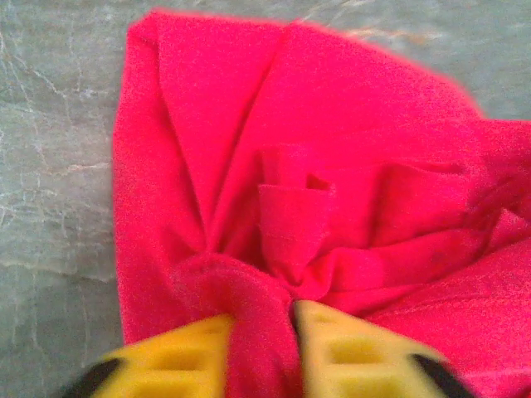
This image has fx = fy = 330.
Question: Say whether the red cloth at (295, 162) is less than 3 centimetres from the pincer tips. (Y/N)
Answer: N

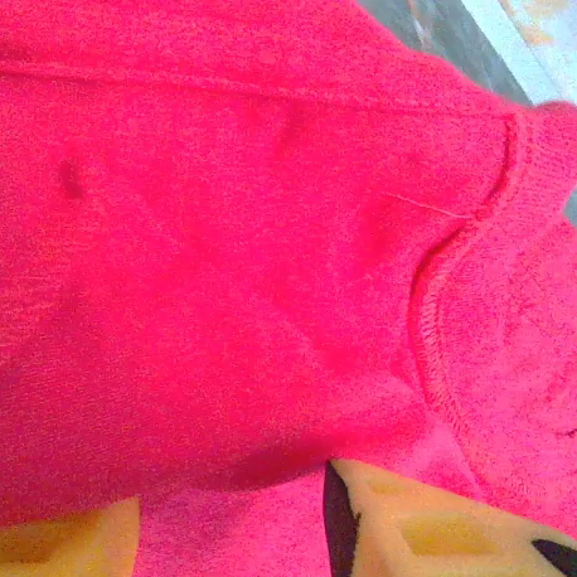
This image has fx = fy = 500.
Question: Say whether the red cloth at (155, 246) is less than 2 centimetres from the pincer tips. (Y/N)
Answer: N

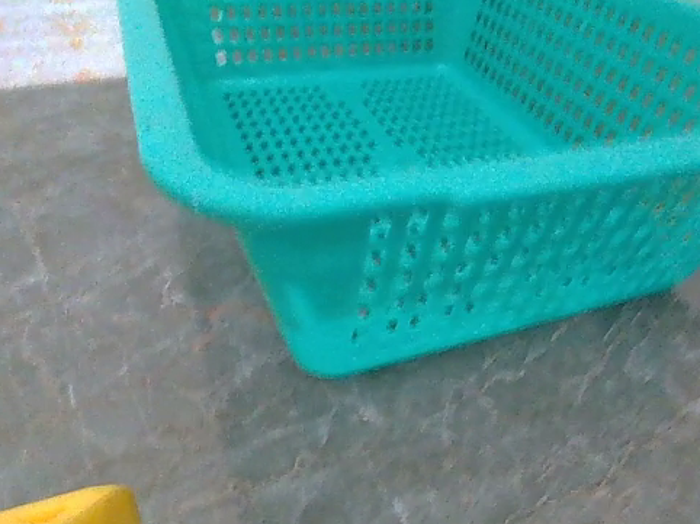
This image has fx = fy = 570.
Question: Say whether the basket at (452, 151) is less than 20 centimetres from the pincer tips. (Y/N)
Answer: N

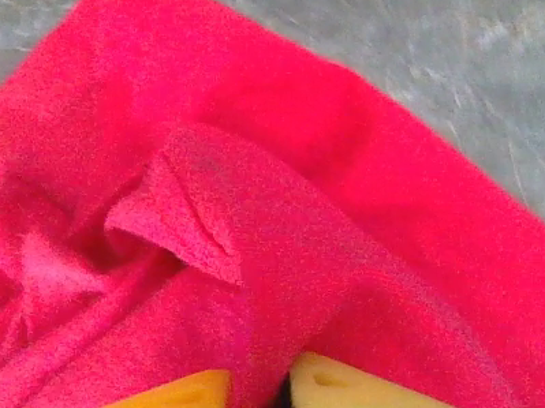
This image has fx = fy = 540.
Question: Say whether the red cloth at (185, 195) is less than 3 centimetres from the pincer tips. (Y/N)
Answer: N

